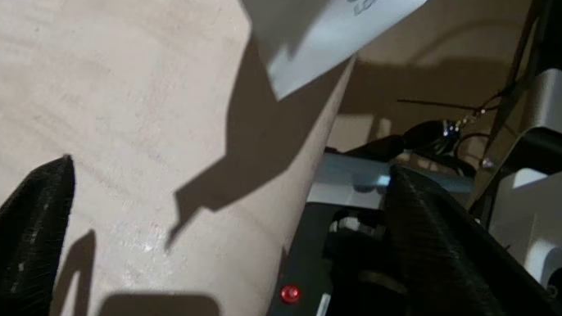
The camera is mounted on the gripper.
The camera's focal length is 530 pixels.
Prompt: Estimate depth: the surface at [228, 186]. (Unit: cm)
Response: about 21.7 centimeters

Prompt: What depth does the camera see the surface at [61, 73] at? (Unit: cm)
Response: about 21.0 centimeters

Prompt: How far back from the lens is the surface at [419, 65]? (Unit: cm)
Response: about 121.7 centimeters

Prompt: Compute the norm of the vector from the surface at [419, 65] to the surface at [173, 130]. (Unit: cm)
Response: about 107.0 centimeters

